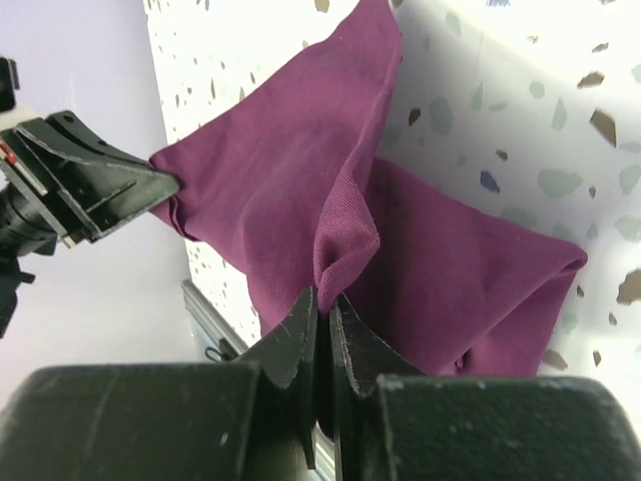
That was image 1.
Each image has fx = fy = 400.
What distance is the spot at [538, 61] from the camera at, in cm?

19.3

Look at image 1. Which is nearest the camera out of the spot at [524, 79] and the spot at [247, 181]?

spot at [524, 79]

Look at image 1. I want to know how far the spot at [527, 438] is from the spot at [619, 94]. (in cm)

20.0

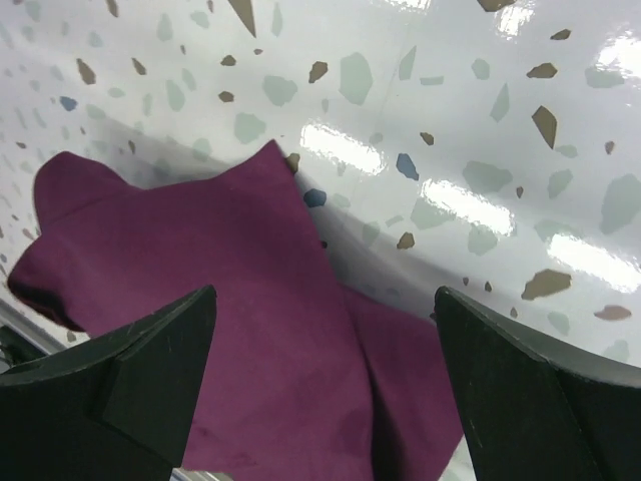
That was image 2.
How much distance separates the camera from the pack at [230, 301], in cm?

21.1

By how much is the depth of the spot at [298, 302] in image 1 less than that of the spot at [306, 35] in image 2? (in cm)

7.6

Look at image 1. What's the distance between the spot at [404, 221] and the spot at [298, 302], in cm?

11.0

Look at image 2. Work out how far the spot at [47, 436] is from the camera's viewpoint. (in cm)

6.0

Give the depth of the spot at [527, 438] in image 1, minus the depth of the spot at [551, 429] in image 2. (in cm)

-4.1

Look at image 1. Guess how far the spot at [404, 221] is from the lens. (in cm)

21.5

